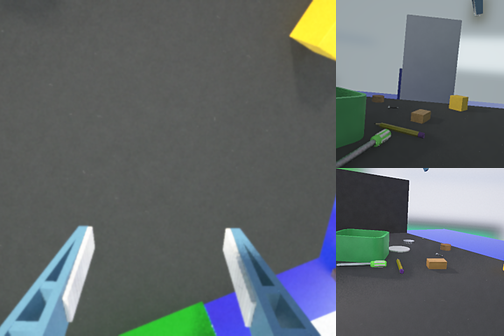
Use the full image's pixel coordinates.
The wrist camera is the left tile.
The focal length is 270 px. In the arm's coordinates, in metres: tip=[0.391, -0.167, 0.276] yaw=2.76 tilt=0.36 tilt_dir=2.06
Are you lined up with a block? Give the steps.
Block: pixel (332, 27)
Going straight down, the gripper lands at: (96, 57)
Gap right in the image ≈ 0.245 m
Gap up in the image ≈ 0.022 m
Image right, in the arm's axes = (cos(yaw), sin(yaw)) = (cos(2.76), sin(2.76)) = (-0.928, 0.372)
Image up, in the arm's axes = (-sin(yaw), cos(yaw)) = (-0.372, -0.928)
Move = gap right × image right + gap up × image up = 0.245 × (-0.928, 0.372) + 0.022 × (-0.372, -0.928) = (-0.236, 0.071) m
Target = tip + move = (0.391, -0.167) + (-0.236, 0.071) = (0.155, -0.096) m
Distance to move = √((-0.236)² + 0.071²) = 0.246 m
Lined up (within 0.02 m)? 0.246 ≥ 0.02, so no
